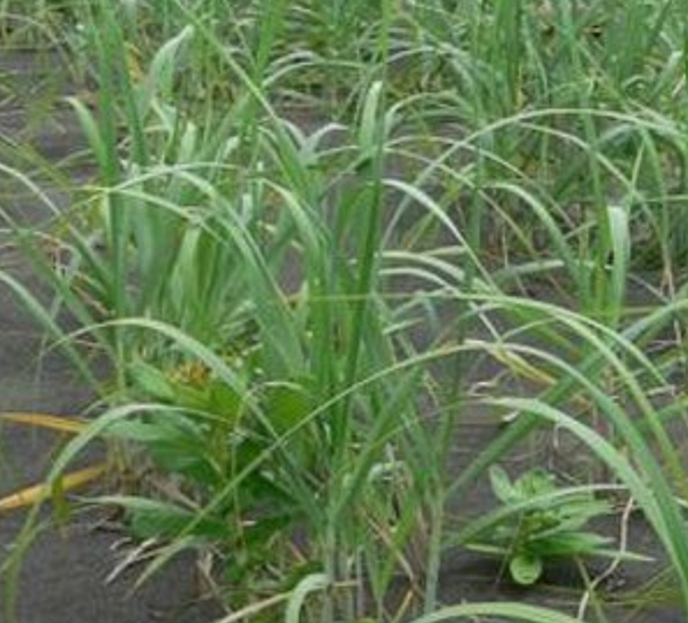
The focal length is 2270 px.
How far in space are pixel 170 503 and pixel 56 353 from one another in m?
0.58

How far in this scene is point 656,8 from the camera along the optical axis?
315 cm

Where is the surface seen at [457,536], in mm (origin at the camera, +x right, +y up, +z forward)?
(84, -166, 1680)

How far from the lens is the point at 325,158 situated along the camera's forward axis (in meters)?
2.31

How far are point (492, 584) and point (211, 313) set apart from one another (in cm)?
34

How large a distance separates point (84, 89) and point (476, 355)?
5.06 ft

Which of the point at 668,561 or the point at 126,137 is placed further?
the point at 126,137

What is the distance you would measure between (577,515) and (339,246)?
0.30 meters

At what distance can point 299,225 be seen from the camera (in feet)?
5.73

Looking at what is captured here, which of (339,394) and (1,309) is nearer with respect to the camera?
(339,394)

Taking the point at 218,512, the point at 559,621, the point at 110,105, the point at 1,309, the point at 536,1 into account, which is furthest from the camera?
the point at 536,1

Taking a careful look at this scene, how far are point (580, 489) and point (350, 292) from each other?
236mm

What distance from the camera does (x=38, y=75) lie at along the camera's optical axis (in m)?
3.50

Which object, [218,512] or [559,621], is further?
[218,512]

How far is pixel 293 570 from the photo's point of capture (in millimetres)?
1739

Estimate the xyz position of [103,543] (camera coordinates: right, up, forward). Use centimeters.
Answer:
(-21, -20, 198)

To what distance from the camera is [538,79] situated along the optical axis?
2895mm

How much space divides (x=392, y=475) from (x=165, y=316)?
0.33 m

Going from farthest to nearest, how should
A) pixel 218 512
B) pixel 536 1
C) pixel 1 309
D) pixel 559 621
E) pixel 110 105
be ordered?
pixel 536 1 → pixel 1 309 → pixel 110 105 → pixel 218 512 → pixel 559 621

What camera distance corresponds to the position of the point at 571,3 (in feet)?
10.2

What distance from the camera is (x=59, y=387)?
2338mm

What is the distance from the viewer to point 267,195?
219 centimetres

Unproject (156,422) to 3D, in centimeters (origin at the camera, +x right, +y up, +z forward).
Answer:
(-15, -9, 179)
